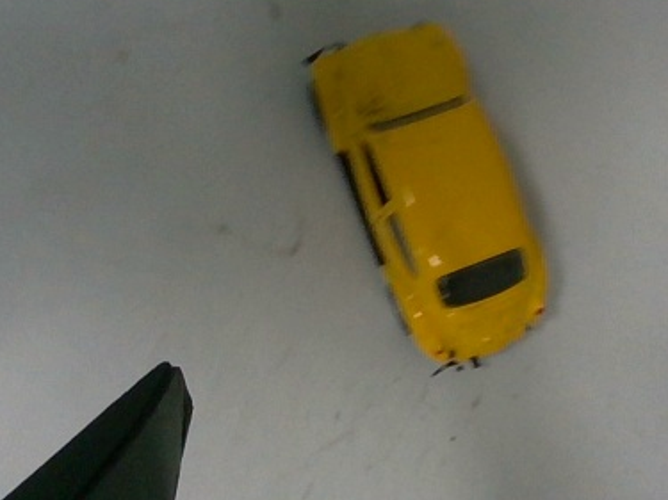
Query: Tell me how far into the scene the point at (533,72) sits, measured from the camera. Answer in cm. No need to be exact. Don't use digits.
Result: Twenty-four centimetres
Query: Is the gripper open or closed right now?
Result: I can't tell for sure, because only one dark fingertip is visible at the lower left.
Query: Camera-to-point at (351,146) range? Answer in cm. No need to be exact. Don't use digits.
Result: Twenty centimetres
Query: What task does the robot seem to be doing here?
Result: Possibly reaching for a toy car
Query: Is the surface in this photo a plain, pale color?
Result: Yes, the surface is a plain pale grey.
